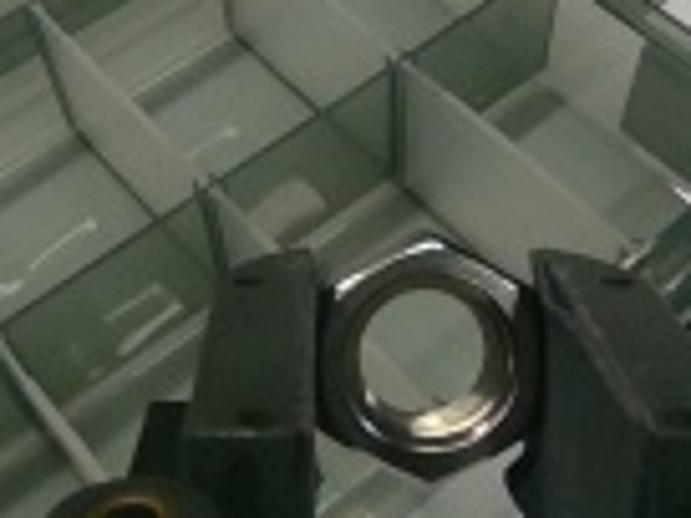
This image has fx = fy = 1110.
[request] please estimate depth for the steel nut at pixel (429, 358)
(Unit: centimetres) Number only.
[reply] 23.1
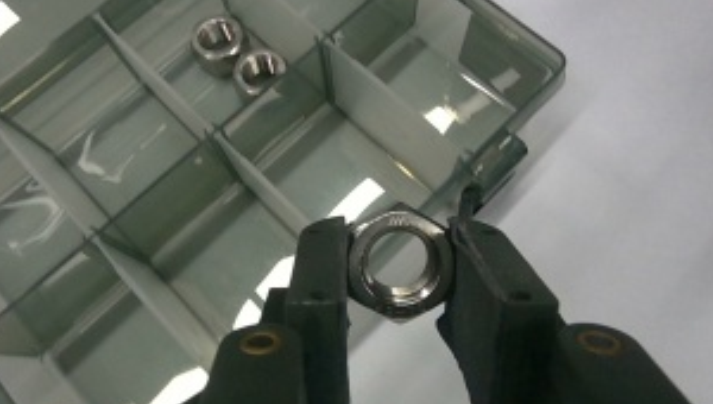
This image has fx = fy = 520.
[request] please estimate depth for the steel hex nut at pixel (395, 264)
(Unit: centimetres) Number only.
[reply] 18.7
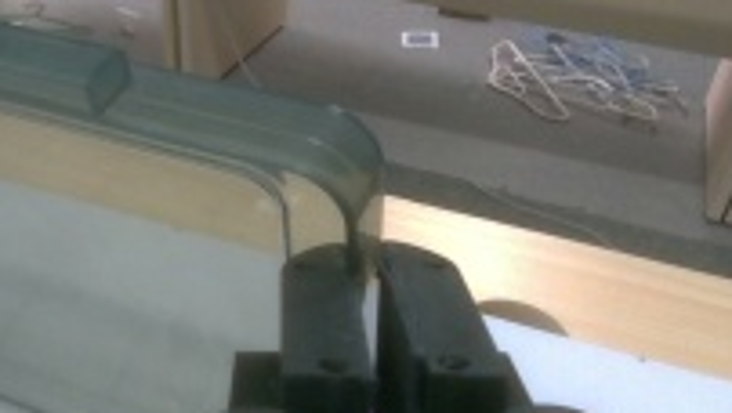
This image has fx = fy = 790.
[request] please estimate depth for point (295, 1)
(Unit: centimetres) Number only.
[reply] 243.6
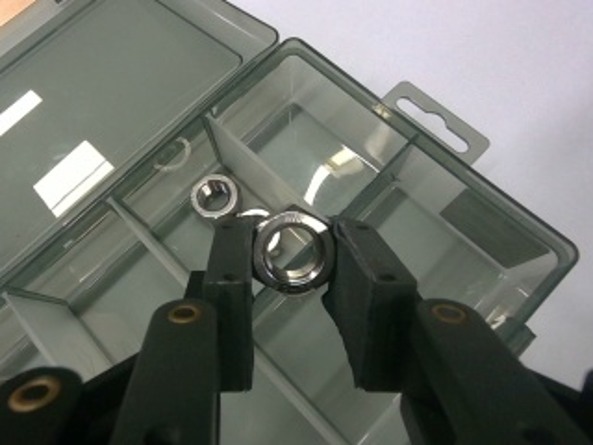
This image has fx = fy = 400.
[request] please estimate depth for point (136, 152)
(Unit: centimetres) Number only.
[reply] 18.4
